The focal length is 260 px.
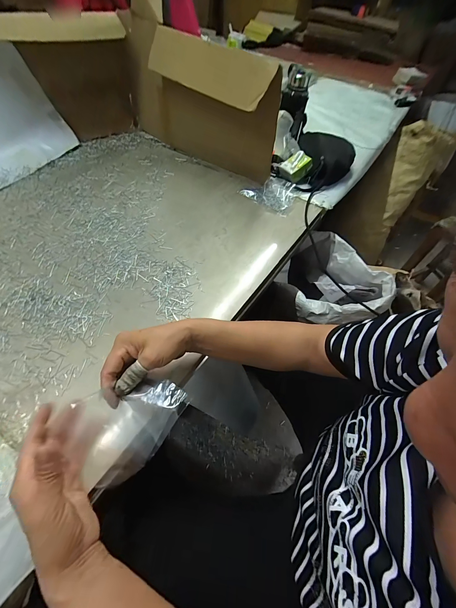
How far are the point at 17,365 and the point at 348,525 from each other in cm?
47.5

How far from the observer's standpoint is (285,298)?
695 millimetres

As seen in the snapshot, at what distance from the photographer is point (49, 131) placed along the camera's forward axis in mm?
737

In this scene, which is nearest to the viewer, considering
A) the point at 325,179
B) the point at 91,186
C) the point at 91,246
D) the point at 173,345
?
the point at 173,345

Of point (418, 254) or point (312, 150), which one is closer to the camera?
point (312, 150)

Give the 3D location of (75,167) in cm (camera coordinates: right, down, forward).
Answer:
(-43.6, -39.0, 74.6)

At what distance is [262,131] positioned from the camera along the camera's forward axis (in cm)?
61.6

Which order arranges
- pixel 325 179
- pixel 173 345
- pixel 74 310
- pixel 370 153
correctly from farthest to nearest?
pixel 370 153 → pixel 325 179 → pixel 74 310 → pixel 173 345

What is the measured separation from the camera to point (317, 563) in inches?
10.77

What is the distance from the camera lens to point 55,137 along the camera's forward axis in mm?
747

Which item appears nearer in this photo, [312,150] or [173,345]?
[173,345]

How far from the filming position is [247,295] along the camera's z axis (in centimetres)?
50.6

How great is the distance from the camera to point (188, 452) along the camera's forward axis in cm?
98.0

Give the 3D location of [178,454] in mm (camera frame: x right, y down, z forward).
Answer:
(-182, 557, 964)

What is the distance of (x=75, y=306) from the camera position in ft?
1.514

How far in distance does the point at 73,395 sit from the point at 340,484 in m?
0.364

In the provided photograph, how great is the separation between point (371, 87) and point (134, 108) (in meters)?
1.533

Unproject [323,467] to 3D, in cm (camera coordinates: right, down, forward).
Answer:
(12.1, 20.6, 32.8)

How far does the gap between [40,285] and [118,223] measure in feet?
0.693

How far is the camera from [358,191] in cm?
128.8

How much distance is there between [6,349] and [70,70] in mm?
753

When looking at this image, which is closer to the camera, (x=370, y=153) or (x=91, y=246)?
(x=91, y=246)

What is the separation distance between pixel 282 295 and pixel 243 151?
0.394m
